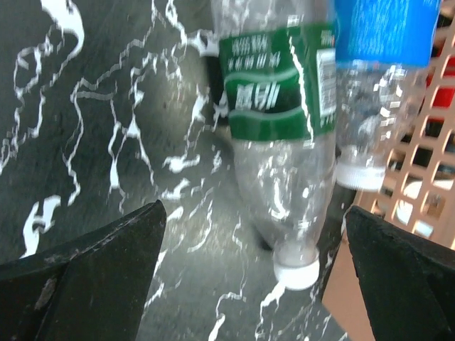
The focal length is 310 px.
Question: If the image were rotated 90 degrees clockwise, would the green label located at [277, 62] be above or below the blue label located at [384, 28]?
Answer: Above.

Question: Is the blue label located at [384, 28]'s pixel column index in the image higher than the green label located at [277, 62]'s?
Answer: Yes.

